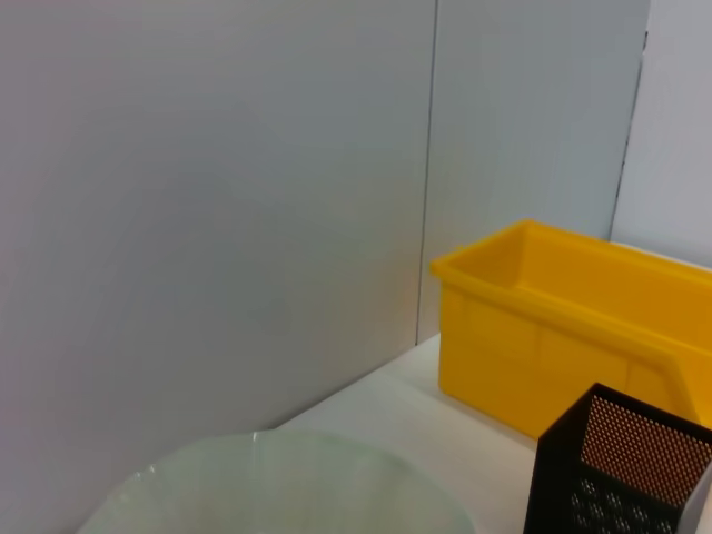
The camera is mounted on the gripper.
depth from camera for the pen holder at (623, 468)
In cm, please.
39.8 cm.

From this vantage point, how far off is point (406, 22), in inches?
That's 19.7 in.

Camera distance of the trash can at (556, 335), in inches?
It's about 18.3 in away.

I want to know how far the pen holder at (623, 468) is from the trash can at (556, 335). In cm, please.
Roughly 9.9 cm in a straight line.

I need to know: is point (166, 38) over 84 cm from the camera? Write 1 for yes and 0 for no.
0

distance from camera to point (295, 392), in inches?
The depth is 21.1 in.

